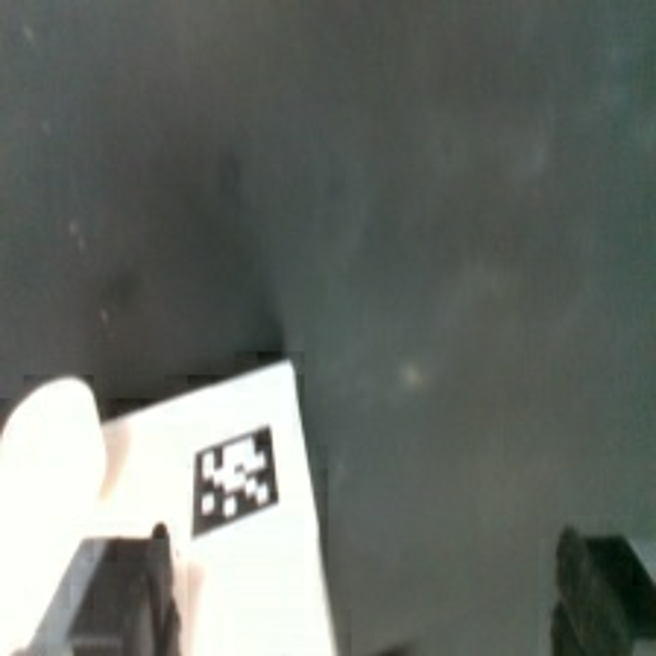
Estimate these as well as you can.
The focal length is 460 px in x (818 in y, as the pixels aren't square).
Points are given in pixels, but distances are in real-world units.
* **d(point column 619, row 256, point column 323, row 405):** 107 mm
* **point column 349, row 519 distance from point column 431, row 101:** 85 mm
* **point column 619, row 256 camera depth:** 161 mm
* **depth reading for point column 212, row 68:** 118 mm
* **point column 431, row 101 depth estimate:** 133 mm
* **range to point column 33, row 103:** 111 mm
